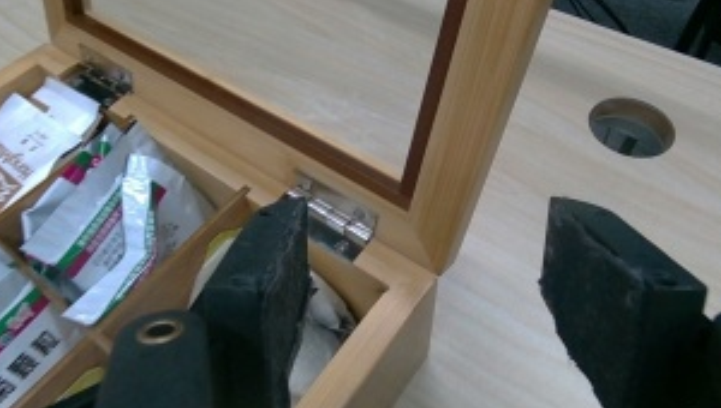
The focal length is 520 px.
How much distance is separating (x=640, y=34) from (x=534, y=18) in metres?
1.42

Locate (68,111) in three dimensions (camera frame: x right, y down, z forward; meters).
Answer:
(-0.133, -0.042, 0.242)

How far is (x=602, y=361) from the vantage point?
76mm

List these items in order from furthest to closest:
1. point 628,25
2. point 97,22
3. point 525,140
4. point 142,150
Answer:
point 628,25 > point 525,140 > point 97,22 > point 142,150

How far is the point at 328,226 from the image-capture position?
191 mm

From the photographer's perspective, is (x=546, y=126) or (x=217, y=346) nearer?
(x=217, y=346)

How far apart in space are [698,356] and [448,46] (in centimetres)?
9.9

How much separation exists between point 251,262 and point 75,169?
169mm

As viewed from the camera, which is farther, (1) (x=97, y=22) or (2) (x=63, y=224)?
(1) (x=97, y=22)

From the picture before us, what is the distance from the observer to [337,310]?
20.5cm

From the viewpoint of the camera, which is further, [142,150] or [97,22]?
[97,22]

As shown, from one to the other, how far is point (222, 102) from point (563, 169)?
0.19 meters

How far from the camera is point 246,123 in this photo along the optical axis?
203 mm

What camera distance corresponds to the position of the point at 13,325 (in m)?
0.17

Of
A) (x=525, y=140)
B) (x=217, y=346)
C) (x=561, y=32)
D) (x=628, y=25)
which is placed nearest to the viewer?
(x=217, y=346)

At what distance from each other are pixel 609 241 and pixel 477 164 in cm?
7.9

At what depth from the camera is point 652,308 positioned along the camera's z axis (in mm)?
66

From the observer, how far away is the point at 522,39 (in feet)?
0.42

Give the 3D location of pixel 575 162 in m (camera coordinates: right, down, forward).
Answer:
(0.124, -0.024, 0.295)

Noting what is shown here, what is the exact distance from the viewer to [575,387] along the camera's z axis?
22.2cm

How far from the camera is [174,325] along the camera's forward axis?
6.8 centimetres

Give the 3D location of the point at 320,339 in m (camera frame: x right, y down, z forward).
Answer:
(-0.015, 0.053, 0.205)

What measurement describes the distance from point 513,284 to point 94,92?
21.6cm
